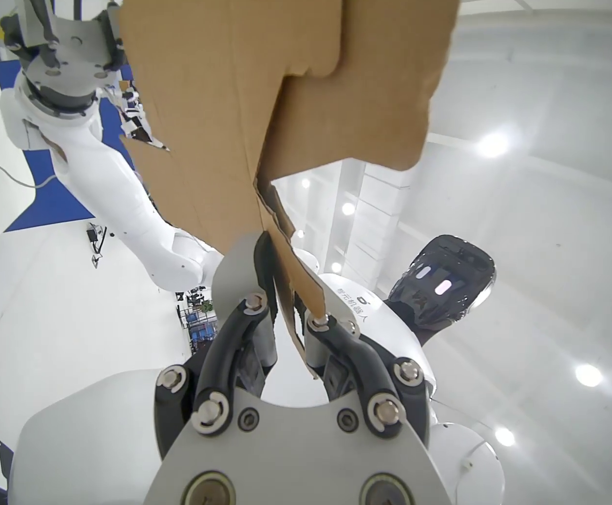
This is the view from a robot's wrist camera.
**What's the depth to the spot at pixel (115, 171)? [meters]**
0.314 meters

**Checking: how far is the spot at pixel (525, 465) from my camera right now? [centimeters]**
301.1 centimeters

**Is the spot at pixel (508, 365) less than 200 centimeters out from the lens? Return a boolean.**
false

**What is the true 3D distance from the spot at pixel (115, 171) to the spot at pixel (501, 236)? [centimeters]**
459.0 centimeters

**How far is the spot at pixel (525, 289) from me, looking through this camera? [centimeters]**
325.7 centimeters

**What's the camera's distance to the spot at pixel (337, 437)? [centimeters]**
5.6 centimeters

